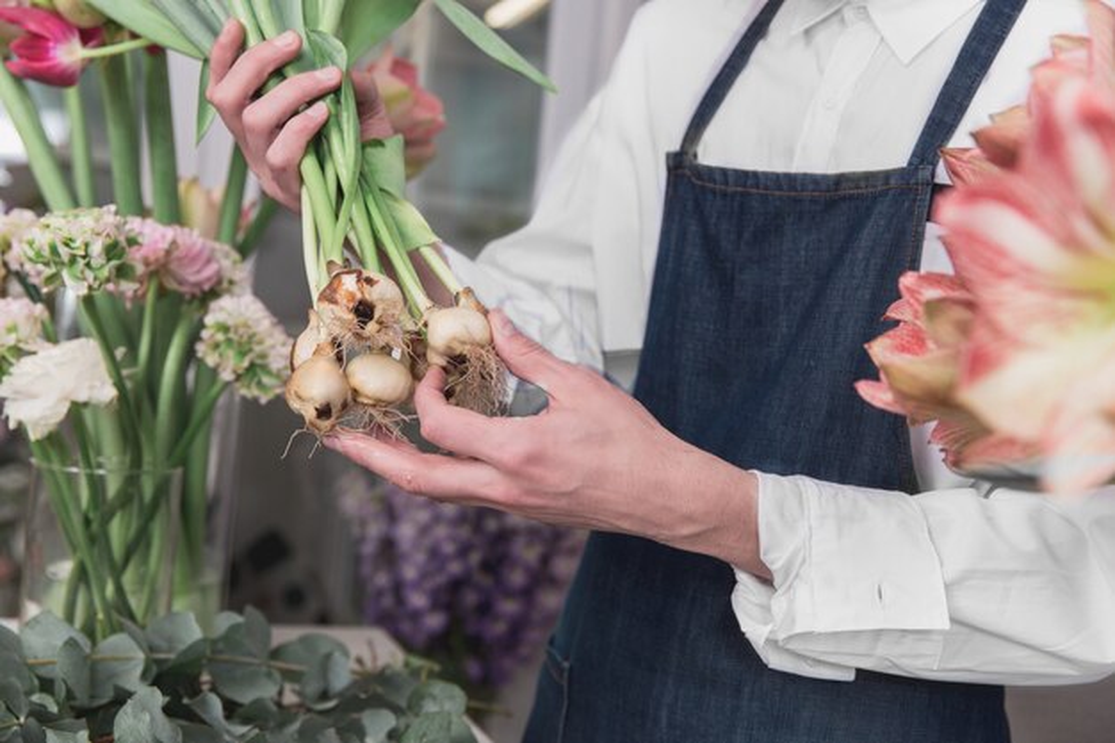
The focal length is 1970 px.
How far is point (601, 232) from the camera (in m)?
1.171
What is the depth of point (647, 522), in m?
0.840
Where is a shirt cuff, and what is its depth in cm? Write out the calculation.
Location: (848, 558)
Endpoints: (759, 515), (948, 612)
Span in the image = √((948 − 759)² + (612 − 515)²) = 212 px
Real span ≈ 9.7 cm
Distance from the camera = focal length × real span / span in the image = 1970 × 9.7 / 212 = 90.1 cm
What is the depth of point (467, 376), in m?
0.863
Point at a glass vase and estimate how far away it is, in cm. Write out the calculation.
Location: (100, 546)
Endpoints: (72, 624), (129, 469)
Span in the image = √((129 − 72)² + (624 − 469)²) = 165 px
Real span ≈ 9.0 cm
Distance from the camera = focal length × real span / span in the image = 1970 × 9.0 / 165 = 107.5 cm
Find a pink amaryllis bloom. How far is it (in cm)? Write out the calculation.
Location: (934, 371)
Endpoints: (902, 278), (969, 467)
Span in the image = √((969 − 902)² + (467 − 278)²) = 201 px
Real span ≈ 6.0 cm
Distance from the camera = focal length × real span / span in the image = 1970 × 6.0 / 201 = 58.8 cm
